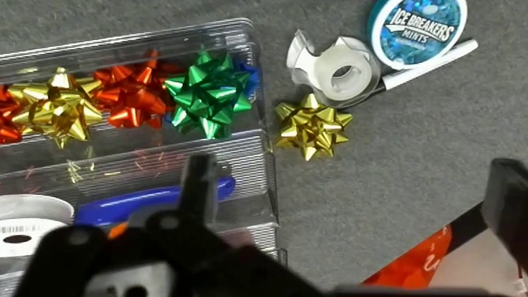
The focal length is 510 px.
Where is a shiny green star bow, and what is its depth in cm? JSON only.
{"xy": [210, 92], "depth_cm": 37.1}
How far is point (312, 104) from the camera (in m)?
0.428
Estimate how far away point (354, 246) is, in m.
0.604
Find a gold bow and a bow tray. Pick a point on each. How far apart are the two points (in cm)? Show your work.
Gold bow: pixel (312, 128), depth: about 43.2 cm
Bow tray: pixel (96, 43), depth: about 37.3 cm
Gap in the image plane: about 17.6 cm
Depth gap = 43.2 - 37.3 = 5.9 cm
Total distance = sqrt(gap in the image plane^2 + depth gap^2) = sqrt(17.6^2 + 5.9^2) = 18.6 cm
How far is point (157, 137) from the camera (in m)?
0.428
